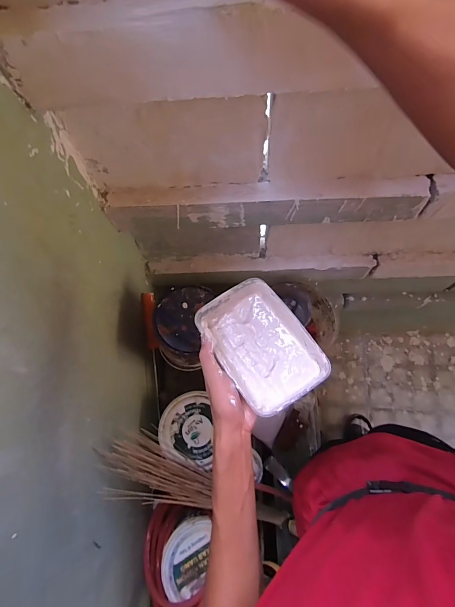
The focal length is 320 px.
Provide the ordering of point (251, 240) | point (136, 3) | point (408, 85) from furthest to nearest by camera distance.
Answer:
point (251, 240) → point (136, 3) → point (408, 85)

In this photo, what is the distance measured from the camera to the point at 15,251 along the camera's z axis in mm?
368

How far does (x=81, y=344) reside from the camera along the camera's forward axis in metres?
0.518

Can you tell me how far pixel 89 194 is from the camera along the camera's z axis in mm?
540

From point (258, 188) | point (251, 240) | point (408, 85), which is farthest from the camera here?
point (251, 240)

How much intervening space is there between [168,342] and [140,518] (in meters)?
0.425

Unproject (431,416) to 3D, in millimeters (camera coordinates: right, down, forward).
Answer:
(879, 486, 1396)

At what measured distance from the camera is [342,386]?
146.6cm

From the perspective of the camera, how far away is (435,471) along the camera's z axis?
1.440ft

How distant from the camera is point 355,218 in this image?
61.0cm

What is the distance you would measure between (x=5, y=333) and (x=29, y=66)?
0.931 feet

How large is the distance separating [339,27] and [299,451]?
0.943 m

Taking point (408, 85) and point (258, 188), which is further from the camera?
point (258, 188)

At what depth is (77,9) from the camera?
0.320 meters

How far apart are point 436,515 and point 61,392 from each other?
1.493ft

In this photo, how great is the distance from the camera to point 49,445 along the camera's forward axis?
41.7 centimetres

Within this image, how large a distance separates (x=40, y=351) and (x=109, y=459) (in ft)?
0.853

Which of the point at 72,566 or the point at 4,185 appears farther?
the point at 72,566

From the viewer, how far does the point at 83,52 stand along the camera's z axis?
13.04 inches

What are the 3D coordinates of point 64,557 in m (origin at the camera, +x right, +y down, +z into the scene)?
(-0.221, 0.344, 0.439)

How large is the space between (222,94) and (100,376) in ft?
1.560

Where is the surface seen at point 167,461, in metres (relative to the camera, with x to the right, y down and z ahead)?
(-0.120, 0.317, 0.652)

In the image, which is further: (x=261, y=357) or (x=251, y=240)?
(x=251, y=240)
